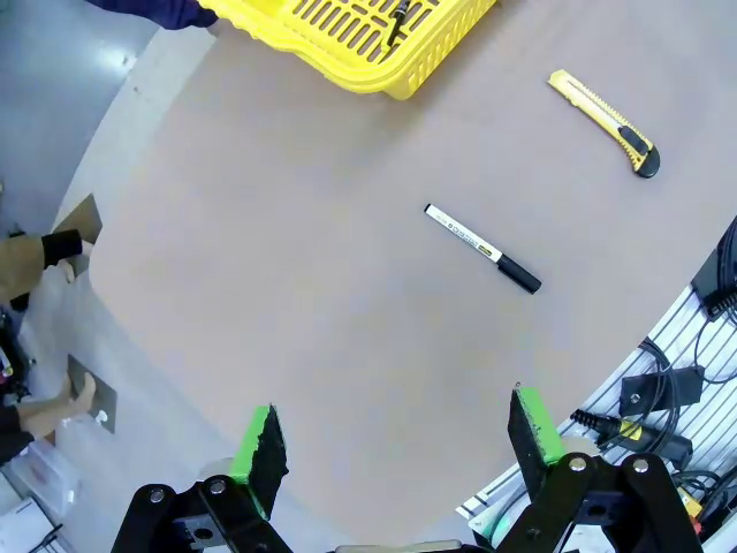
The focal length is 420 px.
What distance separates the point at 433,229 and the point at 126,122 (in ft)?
5.355

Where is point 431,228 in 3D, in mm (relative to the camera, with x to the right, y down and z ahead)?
(65, -52, 411)

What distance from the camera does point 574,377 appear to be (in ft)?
1.321

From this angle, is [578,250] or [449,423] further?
[449,423]

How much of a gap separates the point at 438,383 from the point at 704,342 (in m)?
0.446

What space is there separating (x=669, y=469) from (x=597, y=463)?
0.643 metres

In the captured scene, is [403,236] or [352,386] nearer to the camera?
[403,236]

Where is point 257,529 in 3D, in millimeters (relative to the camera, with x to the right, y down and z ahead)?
(-25, 57, 81)

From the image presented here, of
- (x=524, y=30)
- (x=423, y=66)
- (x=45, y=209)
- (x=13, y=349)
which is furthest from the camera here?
(x=13, y=349)

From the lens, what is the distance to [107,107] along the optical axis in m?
1.481

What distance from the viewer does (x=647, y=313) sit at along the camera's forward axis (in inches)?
14.76

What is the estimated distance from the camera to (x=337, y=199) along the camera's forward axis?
426mm

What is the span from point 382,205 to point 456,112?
0.398ft

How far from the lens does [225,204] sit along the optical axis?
0.454m

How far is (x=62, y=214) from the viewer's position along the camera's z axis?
161.4 cm

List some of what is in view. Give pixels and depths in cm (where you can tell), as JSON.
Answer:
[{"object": "basket", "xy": [380, 52]}, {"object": "worktop", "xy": [288, 254], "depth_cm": 44.7}]

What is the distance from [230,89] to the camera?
0.430 m

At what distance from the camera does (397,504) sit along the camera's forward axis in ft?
1.545
